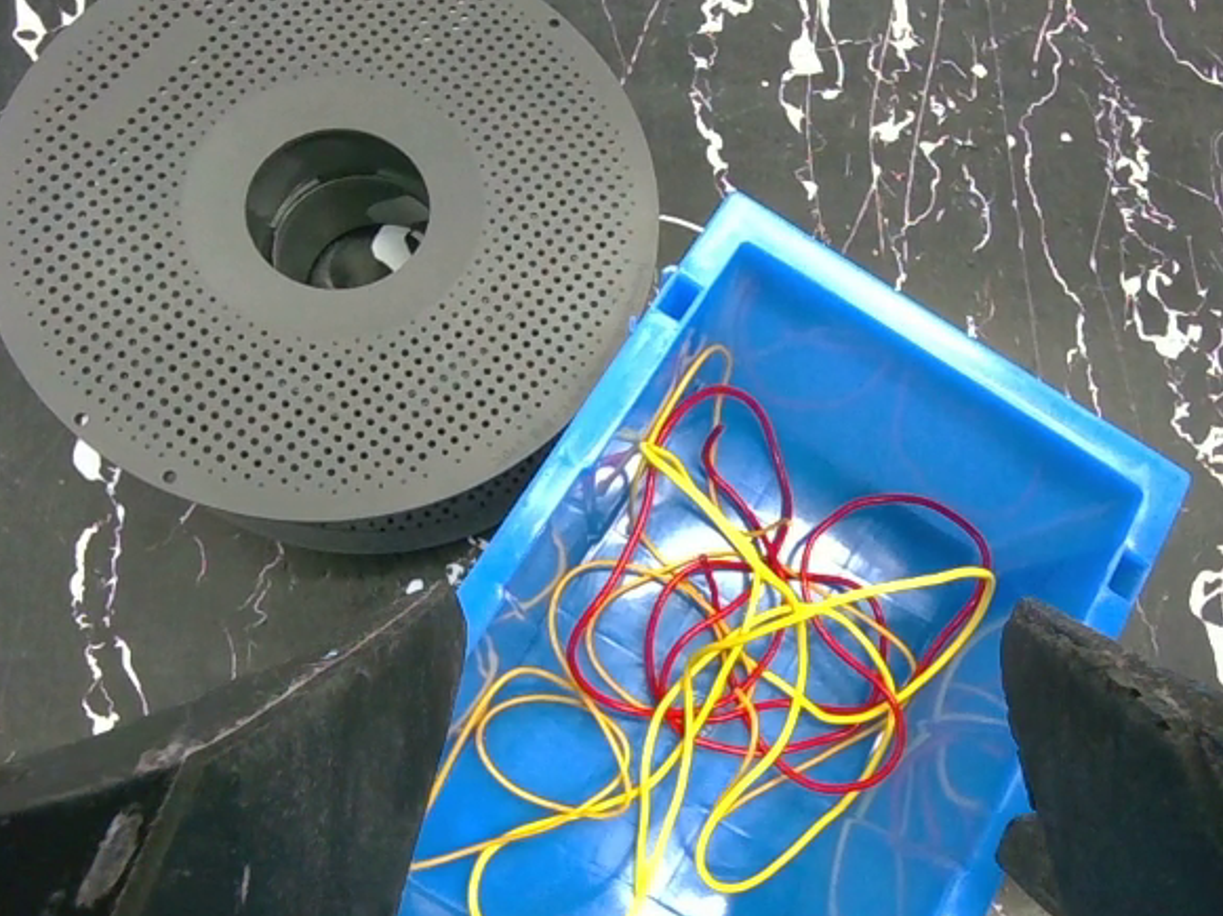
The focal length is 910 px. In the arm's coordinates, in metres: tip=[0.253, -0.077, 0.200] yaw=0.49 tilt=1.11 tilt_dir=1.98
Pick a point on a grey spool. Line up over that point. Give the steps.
Grey spool: pixel (268, 144)
Going straight down, the gripper lands at: (648, 664)
Error right in the picture ~ -0.125 m
Error up in the picture ~ 0.155 m
Picture right, in the arm's axes = (cos(yaw), sin(yaw)) = (cos(0.49), sin(0.49)) = (0.882, 0.471)
Picture up, in the arm's axes = (-sin(yaw), cos(yaw)) = (-0.471, 0.882)
Move = error right * picture right + error up * picture up = -0.125 * (0.882, 0.471) + 0.155 * (-0.471, 0.882) = (-0.183, 0.078) m
New position = tip + move = (0.253, -0.077) + (-0.183, 0.078) = (0.070, 0.001) m
Length of the move = sqrt((-0.183)**2 + 0.078**2) = 0.199 m
Lined up before the move (within 0.02 m)? 0.199 >= 0.02, so no
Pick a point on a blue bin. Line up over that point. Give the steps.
Blue bin: pixel (908, 409)
Going straight down, the gripper lands at: (648, 664)
Error right in the picture ~ 0.072 m
Error up in the picture ~ 0.074 m
Picture right, in the arm's axes = (cos(yaw), sin(yaw)) = (cos(0.49), sin(0.49)) = (0.882, 0.471)
Picture up, in the arm's axes = (-sin(yaw), cos(yaw)) = (-0.471, 0.882)
Move = error right * picture right + error up * picture up = 0.072 * (0.882, 0.471) + 0.074 * (-0.471, 0.882) = (0.029, 0.099) m
New position = tip + move = (0.253, -0.077) + (0.029, 0.099) = (0.282, 0.022) m
Length of the move = sqrt(0.029**2 + 0.099**2) = 0.103 m
Lined up before the move (within 0.02 m)? 0.103 >= 0.02, so no
